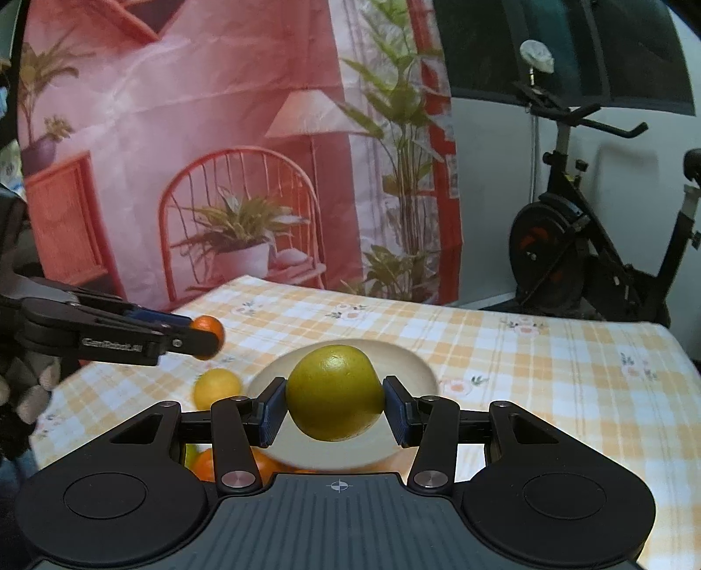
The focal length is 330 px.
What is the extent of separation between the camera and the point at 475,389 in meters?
0.319

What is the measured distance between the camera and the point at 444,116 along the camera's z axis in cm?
86.5

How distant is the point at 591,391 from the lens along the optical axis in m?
0.267

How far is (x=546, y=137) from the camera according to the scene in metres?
1.213

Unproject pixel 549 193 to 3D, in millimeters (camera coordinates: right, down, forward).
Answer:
(854, -451, 1043)

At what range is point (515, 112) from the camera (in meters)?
1.206

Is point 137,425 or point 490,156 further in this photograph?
point 490,156

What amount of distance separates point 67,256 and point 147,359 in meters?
0.700

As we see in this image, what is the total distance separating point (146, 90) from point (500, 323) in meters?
0.860

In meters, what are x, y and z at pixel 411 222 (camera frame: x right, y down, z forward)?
(0.230, -0.256, 0.951)

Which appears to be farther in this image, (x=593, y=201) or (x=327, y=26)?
(x=593, y=201)

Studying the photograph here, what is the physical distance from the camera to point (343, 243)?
35.28 inches

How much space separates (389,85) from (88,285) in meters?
0.961

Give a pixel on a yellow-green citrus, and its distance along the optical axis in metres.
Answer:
(335,393), 0.121 metres

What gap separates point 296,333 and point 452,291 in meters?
0.798

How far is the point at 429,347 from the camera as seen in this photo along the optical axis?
40.6cm

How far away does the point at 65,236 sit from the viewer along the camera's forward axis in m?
0.561

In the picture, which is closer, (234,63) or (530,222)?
(234,63)
